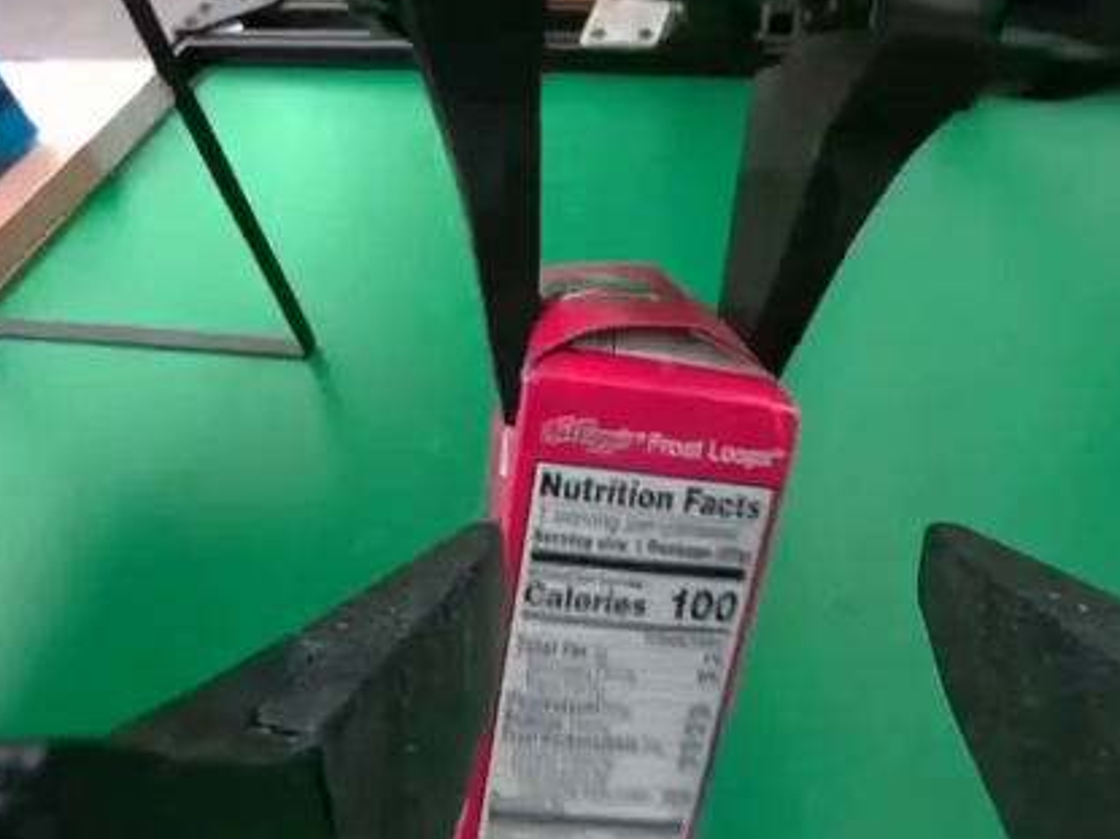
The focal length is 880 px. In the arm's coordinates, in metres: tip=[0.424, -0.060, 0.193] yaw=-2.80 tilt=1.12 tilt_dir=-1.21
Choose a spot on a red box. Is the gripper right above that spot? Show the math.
Red box: at (643, 454)
Spot straight below the gripper: (708, 726)
Offset right in the image ~ -0.009 m
Offset up in the image ~ 0.022 m
Image right, in the arm's axes = (cos(yaw), sin(yaw)) = (cos(-2.80), sin(-2.80)) = (-0.942, -0.335)
Image up, in the arm's axes = (-sin(yaw), cos(yaw)) = (0.335, -0.942)
Move = offset right * image right + offset up * image up = -0.009 * (-0.942, -0.335) + 0.022 * (0.335, -0.942) = (0.016, -0.018) m
Goal = tip + move = (0.424, -0.060) + (0.016, -0.018) = (0.440, -0.078) m
Distance to move = sqrt(0.016**2 + (-0.018)**2) = 0.024 m
Lined up (within 0.02 m)? 0.024 >= 0.02, so no
